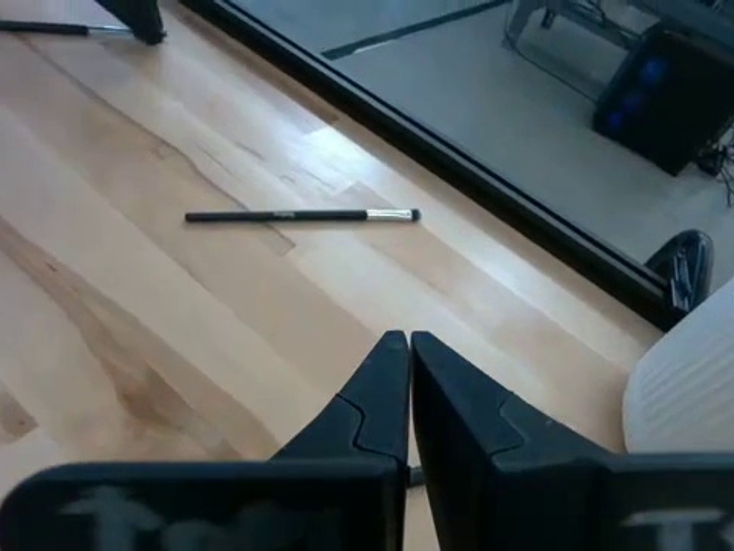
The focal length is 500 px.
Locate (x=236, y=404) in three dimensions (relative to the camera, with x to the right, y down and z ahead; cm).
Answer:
(-5.6, 5.5, 21.2)

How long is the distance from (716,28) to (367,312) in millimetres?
2612

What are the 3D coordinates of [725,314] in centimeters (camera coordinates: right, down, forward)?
(14.2, 1.5, 19.4)

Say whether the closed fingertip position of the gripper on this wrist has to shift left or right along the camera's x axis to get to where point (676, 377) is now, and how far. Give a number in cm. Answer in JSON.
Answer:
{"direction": "right", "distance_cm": 12.0}

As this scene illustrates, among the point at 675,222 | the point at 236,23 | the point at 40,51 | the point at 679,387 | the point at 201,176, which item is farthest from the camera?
the point at 675,222

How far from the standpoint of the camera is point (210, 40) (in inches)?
15.70

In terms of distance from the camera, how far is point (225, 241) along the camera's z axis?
0.879 feet

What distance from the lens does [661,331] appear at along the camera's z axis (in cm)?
30.3

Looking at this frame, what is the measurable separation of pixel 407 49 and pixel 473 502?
102.92 inches

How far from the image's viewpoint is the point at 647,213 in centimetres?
199.7

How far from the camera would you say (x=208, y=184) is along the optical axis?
292 mm

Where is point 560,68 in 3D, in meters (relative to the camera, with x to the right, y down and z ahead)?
(1.051, -1.128, 2.677)

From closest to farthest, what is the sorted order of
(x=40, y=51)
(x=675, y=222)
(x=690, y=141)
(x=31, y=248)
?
(x=31, y=248)
(x=40, y=51)
(x=675, y=222)
(x=690, y=141)

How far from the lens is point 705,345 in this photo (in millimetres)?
198

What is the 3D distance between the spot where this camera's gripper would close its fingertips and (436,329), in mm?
156

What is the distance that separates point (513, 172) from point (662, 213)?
66.1 cm

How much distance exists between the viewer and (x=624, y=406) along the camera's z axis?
9.56 inches

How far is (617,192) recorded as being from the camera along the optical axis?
6.713 feet

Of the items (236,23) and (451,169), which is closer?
(451,169)

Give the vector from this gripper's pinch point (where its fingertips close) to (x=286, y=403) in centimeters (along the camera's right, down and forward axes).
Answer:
(-4.6, 3.8, 10.8)

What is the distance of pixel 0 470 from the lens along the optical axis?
17.6 centimetres

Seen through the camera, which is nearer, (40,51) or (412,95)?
(40,51)

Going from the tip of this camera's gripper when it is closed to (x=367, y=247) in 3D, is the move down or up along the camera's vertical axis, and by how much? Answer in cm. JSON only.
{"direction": "up", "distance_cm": 3.4}

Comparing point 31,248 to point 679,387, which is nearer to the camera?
point 679,387

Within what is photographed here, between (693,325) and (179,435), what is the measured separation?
222mm

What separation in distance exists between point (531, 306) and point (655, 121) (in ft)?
7.785

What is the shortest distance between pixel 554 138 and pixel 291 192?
2.165 meters
